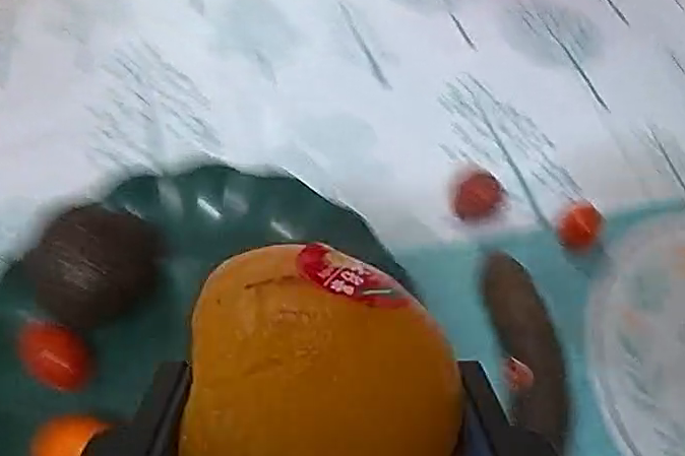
**Question:** Depth reading at the dark avocado?
**Answer:** 280 millimeters

**Question:** How far apart are the small tomato at pixel column 55, row 353 and the dark avocado at pixel column 90, row 258 in real space, point to point?
**Answer:** 51 millimeters

**Question:** the dark avocado, width
**Answer:** 62 millimeters

**Question:** What's the camera depth reading for the dark oblong fruit?
**Answer:** 296 millimeters

